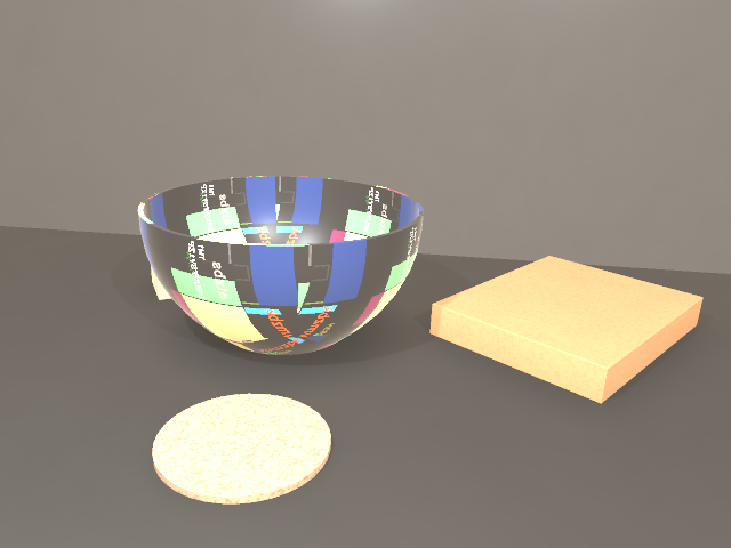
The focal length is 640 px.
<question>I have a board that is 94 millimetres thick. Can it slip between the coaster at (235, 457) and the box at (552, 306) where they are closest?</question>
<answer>yes</answer>
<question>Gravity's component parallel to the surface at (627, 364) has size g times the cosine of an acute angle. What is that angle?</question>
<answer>approximately 0 deg</answer>
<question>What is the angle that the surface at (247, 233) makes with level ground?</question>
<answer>approximately 65 deg</answer>
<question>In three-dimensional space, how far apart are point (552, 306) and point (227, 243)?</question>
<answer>approximately 258 millimetres</answer>
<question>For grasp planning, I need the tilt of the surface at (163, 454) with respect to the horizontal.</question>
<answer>approximately 0 deg</answer>
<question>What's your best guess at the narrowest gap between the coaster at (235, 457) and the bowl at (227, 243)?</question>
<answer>approximately 38 millimetres</answer>
